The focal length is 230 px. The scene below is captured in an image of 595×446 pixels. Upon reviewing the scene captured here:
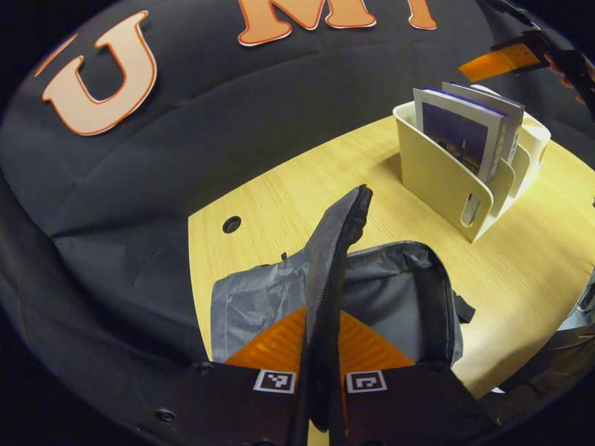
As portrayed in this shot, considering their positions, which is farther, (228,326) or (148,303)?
(148,303)

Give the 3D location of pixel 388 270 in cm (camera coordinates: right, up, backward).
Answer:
(13.6, -8.2, -31.1)

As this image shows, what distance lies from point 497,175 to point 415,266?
23.0 centimetres

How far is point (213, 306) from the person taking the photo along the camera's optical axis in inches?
14.48

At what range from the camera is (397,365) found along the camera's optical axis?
0.070 meters

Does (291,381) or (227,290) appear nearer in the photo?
(291,381)

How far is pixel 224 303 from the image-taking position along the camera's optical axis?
0.366 metres

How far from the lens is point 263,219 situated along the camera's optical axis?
52.2cm

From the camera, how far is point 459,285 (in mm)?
276

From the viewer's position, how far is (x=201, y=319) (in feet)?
1.297

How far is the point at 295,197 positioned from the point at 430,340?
439 millimetres

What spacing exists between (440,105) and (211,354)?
0.614m

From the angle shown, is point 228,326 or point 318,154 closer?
point 228,326

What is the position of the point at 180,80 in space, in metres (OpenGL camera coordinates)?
(-0.259, 0.340, -0.336)

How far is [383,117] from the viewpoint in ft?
2.085

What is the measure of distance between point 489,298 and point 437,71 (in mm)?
746

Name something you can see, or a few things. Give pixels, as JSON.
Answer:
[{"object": "grey fabric schoolbag", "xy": [326, 257]}]

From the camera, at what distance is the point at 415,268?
29.5 cm
